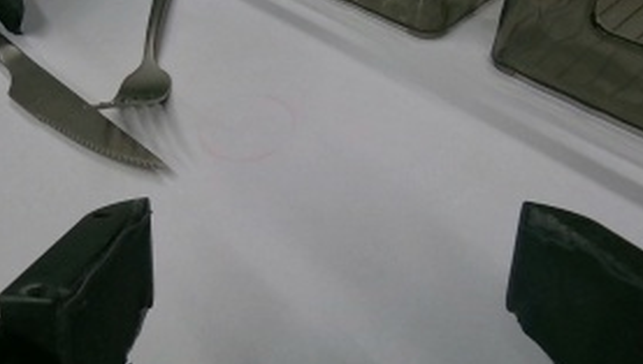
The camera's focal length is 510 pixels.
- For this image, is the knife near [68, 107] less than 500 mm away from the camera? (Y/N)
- Y
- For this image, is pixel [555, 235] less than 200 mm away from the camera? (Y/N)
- Y
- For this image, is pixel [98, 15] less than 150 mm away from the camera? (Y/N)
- N
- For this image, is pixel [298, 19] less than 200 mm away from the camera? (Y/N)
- N
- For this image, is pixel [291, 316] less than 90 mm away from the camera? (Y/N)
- N
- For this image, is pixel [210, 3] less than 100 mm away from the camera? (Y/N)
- N
